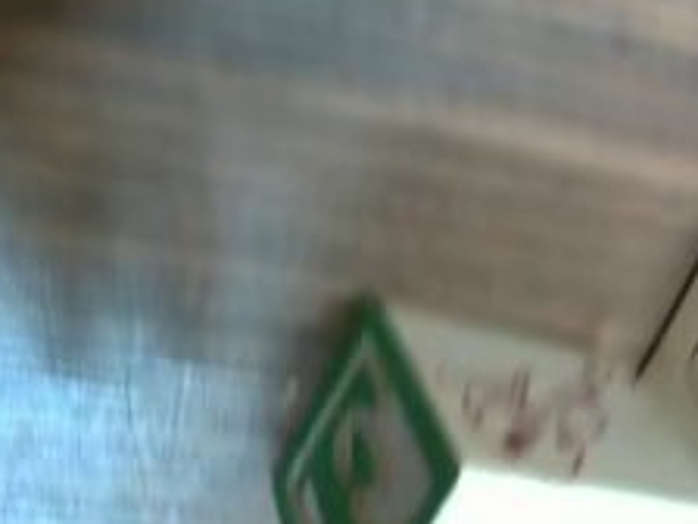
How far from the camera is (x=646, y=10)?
103 millimetres

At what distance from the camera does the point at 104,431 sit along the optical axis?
0.368 feet

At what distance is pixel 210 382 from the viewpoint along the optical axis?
112mm

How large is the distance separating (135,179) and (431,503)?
42 millimetres

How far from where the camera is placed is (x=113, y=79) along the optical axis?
3.62 inches

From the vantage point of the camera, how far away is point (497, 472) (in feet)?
0.309

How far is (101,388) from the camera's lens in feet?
0.358

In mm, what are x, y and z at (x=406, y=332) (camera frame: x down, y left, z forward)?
(8, -6, 111)

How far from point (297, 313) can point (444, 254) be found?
17mm

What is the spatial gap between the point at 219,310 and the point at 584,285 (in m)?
0.041

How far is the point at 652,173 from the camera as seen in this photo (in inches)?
4.46

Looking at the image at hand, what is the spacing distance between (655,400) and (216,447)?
51mm

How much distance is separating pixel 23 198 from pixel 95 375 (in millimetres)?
23

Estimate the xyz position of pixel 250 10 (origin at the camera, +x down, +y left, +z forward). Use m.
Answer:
(-0.023, 0.009, 0.093)

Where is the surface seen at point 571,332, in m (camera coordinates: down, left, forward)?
(0.008, -0.025, 0.122)

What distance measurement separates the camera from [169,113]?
0.313ft

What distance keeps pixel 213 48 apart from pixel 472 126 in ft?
0.090

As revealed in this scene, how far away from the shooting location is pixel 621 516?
0.099 m
